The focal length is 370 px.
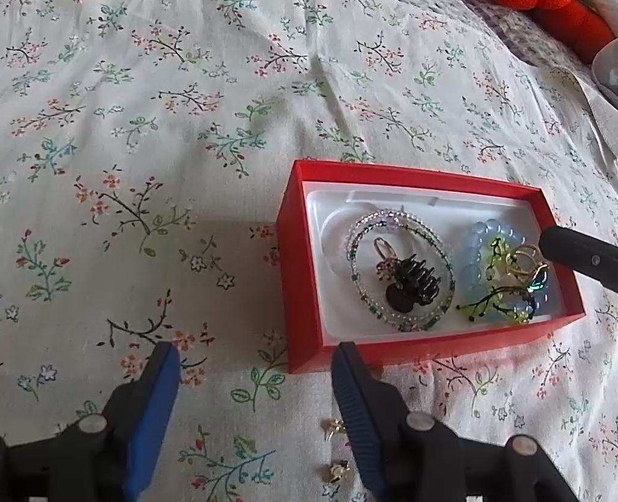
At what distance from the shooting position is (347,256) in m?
0.18

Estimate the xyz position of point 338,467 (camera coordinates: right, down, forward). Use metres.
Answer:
(0.018, 0.110, 0.168)

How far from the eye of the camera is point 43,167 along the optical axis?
0.651ft

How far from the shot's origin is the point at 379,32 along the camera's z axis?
352 mm

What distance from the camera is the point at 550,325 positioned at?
7.08 inches

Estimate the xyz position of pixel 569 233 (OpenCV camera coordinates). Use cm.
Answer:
(13.6, -1.0, 15.9)

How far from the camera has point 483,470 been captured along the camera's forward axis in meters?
0.07

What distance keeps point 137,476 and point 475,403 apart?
0.20 metres

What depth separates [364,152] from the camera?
0.26 metres

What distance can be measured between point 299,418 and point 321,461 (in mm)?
26

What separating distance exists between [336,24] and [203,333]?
13.03 inches

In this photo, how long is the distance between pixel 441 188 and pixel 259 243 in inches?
4.41

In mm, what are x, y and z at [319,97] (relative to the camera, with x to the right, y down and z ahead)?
(12, -128, 297)

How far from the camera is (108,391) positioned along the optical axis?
151mm

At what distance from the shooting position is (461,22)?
0.41m

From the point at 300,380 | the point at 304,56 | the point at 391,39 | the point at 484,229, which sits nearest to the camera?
the point at 300,380

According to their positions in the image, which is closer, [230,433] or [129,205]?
[230,433]

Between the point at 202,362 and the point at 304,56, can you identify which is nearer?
the point at 202,362

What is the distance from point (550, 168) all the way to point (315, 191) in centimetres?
30.7

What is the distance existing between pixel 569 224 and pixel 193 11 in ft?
1.40

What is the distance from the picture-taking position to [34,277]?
0.17 meters

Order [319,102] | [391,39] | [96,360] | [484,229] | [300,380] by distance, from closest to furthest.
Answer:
[96,360] < [300,380] < [484,229] < [319,102] < [391,39]

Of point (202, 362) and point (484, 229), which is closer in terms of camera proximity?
point (202, 362)
